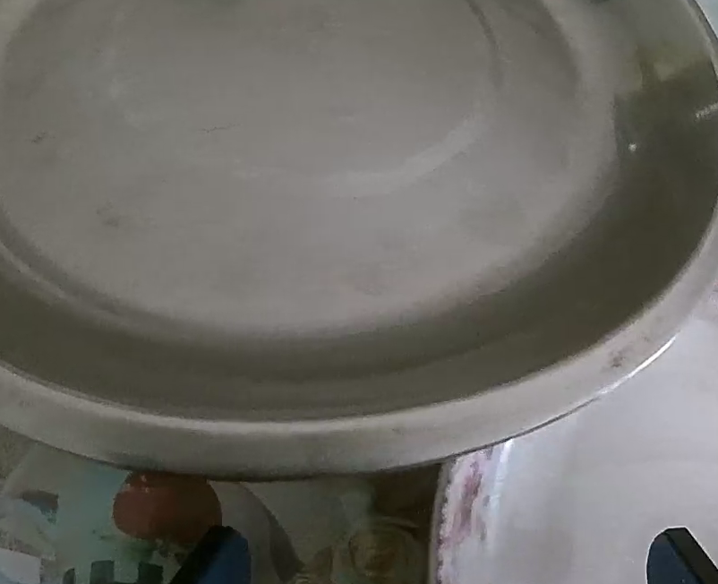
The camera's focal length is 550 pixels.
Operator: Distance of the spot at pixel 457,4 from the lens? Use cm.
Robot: about 15.5 centimetres
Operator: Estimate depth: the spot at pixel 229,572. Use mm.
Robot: about 94 millimetres
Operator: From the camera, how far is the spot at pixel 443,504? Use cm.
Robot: about 10.3 centimetres
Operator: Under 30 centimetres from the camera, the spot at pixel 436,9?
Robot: yep
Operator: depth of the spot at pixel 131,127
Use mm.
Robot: about 120 millimetres
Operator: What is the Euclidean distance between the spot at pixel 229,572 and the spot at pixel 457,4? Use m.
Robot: about 0.166 metres
